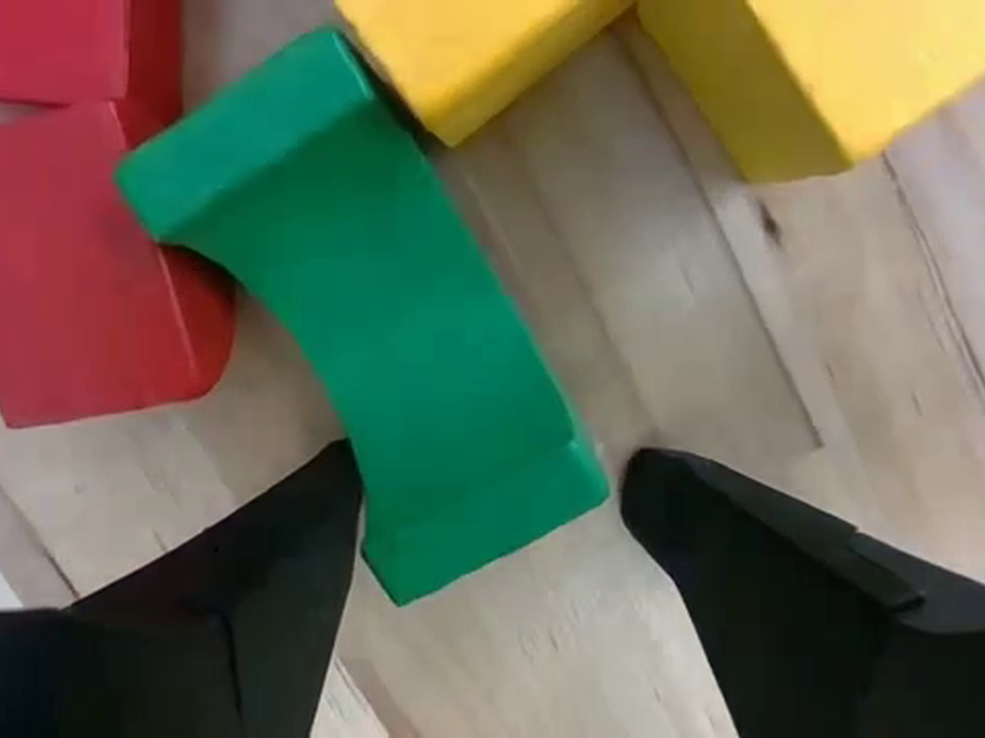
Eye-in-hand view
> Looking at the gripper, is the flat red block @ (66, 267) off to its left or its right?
Left!
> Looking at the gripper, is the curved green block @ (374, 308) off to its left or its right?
Left!
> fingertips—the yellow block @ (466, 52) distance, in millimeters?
It's 68 mm.
